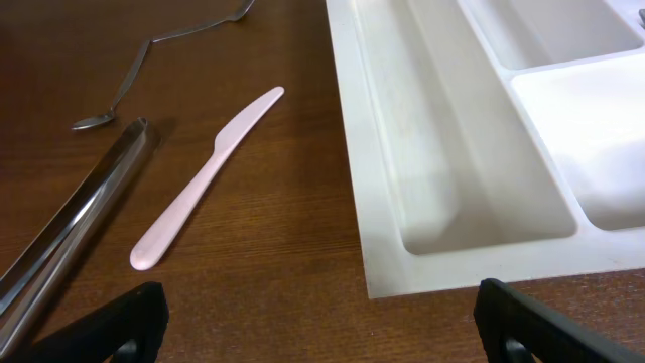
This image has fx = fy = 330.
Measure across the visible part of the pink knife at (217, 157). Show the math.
True size ≈ 16.4 cm
Edges: (135, 268), (265, 93)
Apparent size = √((265 - 135)² + (268 - 93)²) = 218 px
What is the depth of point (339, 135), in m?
0.246
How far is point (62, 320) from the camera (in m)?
0.204
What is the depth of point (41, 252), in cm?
20.8
